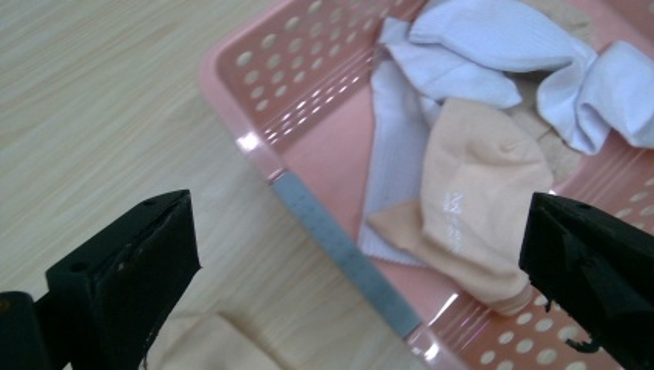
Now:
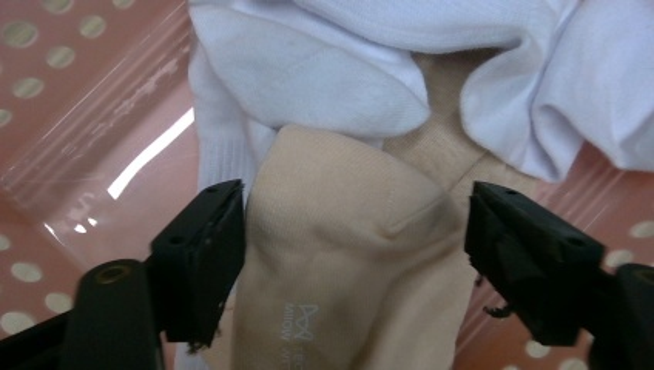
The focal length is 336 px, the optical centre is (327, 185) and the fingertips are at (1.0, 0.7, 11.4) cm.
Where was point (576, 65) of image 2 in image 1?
[600, 86]
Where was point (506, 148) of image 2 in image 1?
[562, 127]
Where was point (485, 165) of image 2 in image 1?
[549, 137]
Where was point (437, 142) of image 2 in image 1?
[522, 120]
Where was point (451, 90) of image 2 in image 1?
[527, 94]
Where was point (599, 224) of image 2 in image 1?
[626, 183]
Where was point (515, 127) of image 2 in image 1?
[567, 116]
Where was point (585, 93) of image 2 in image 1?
[608, 102]
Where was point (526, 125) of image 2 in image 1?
[573, 117]
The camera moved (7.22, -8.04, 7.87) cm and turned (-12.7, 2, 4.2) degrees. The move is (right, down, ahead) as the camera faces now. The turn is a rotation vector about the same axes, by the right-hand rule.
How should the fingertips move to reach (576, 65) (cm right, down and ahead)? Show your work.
Match in image 1: (600, 86)
Lens distortion: small
Without the rotation = (600, 86) rotated by (12.7, -2, -4.2) degrees = (596, -20)
Shift in y = -20 − 65 = -85 px
Pixels from centre = -20 − 185 = -205 px
Depth = (focal length × move down − pixels from centre × move ahead) / shift = (336 × (-8.04) − (-205) × 7.87) / (-85) = (-2701.44 − (-1613.35)) / (-85) = -1088.09 / (-85) = 12.8 cm
Right of the camera = (x − centre x) × depth / focal length = (576 − 327) × 12.8 / 336 = 9.5 cm
Down from the camera = (y − centre y) × depth / focal length = (65 − 185) × 12.8 / 336 = -4.6 cm
From the fingertips = (right, down, depth) − fingertips = (9.5, -4.6, 12.8) − (1.0, 0.7, 11.4) = (8.5, -5.3, 1.4) cm
Is that point where the fingertips would close? no
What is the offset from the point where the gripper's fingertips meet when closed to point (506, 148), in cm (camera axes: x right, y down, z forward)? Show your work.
Match in image 1: (562, 127)
Lens distortion: small
Without the rotation = (562, 127) rotated by (12.7, -2, -4.2) degrees = (553, 30)
Shift in y = 30 − 148 = -118 px
Pixels from centre = 30 − 185 = -155 px
Depth = (focal length × move down − pixels from centre × move ahead) / shift = (336 × (-8.04) − (-155) × 7.87) / (-118) = (-2701.44 − (-1219.85)) / (-118) = -1481.59 / (-118) = 12.6 cm
Right of the camera = (x − centre x) × depth / focal length = (506 − 327) × 12.6 / 336 = 6.7 cm
Down from the camera = (y − centre y) × depth / focal length = (148 − 185) × 12.6 / 336 = -1.4 cm
From the fingertips = (right, down, depth) − fingertips = (6.7, -1.4, 12.6) − (1.0, 0.7, 11.4) = (5.7, -2.1, 1.2) cm
Is that point where the fingertips would close? no
